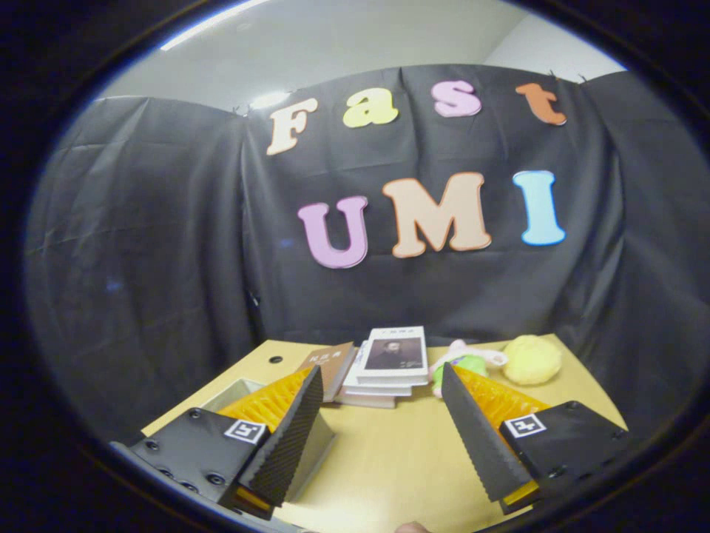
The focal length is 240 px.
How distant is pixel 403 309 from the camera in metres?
0.937

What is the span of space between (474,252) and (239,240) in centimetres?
104.1

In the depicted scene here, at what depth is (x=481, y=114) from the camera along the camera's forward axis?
2.157 ft

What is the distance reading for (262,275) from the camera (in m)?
1.108

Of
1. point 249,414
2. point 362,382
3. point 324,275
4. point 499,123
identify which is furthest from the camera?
point 324,275

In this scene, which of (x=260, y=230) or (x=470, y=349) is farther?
(x=260, y=230)

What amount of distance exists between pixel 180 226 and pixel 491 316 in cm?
132.0

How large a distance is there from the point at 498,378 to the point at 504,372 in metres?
0.030

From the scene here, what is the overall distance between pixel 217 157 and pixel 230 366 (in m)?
1.152

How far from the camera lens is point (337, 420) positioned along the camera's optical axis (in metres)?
0.467

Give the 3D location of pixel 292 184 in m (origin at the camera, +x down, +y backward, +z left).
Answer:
(-0.419, -1.014, 0.288)

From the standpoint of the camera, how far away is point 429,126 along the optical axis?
74.8 centimetres

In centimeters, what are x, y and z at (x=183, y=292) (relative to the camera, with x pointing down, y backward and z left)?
(10.9, -82.1, 72.3)

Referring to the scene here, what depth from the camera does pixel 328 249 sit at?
1.008 m

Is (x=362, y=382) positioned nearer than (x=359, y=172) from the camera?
Yes

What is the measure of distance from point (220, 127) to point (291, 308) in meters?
1.168

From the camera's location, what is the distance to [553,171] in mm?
600

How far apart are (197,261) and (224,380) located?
22.49 inches

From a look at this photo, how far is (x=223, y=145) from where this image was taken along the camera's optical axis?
97.3 centimetres

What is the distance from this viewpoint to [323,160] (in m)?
0.937

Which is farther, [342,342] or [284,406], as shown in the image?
[342,342]

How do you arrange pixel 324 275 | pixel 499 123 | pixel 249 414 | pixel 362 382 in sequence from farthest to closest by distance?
pixel 324 275, pixel 499 123, pixel 362 382, pixel 249 414

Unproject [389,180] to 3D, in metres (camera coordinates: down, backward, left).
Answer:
(-0.368, -0.851, -0.121)
